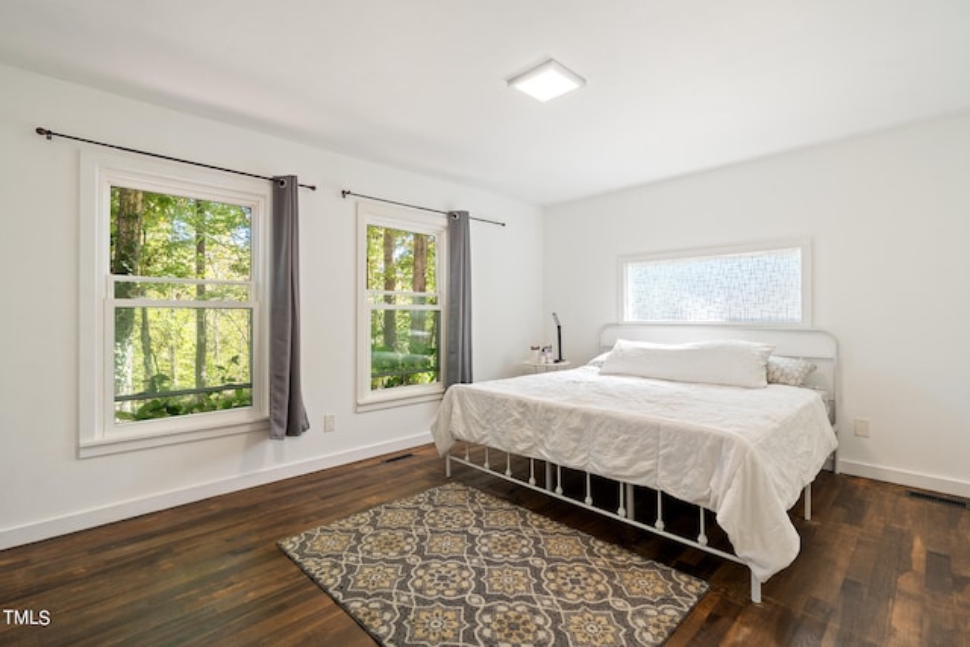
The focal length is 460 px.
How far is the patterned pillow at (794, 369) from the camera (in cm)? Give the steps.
Endpoints: (766, 365), (814, 370)
Physical size ~ 33.9 cm
Size in pixels = sqrt((814 - 766)**2 + (370 - 365)**2) = 48 px
Distance = focal length * physical size / size in pixels = 460 * 33.9 / 48 = 324.9 cm
